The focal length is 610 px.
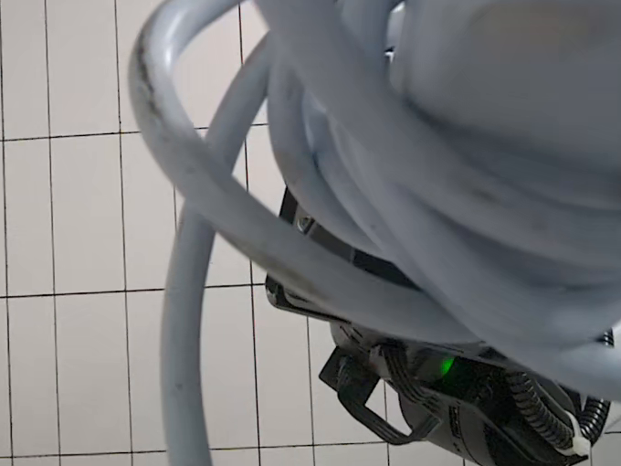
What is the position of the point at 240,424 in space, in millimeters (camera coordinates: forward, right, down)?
(674, -78, 189)

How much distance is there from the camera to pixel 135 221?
64.9cm

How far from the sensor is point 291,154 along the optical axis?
118 mm

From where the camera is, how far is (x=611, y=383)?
99mm

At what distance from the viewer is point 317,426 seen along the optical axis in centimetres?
68.4

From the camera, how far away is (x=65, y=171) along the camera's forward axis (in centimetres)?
63.7

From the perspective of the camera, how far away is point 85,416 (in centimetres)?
65.3

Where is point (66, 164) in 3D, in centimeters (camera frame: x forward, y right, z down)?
(63.6, -26.5, -6.9)

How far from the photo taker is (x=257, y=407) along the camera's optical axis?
0.675 metres

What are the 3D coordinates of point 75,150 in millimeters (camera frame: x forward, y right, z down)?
(637, -256, -84)

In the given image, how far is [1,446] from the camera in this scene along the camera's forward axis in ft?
2.110

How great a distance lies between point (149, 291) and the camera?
65.4 centimetres
